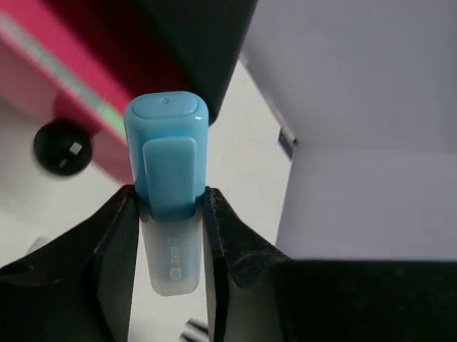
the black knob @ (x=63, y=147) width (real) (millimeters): 30
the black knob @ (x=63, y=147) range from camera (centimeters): 20
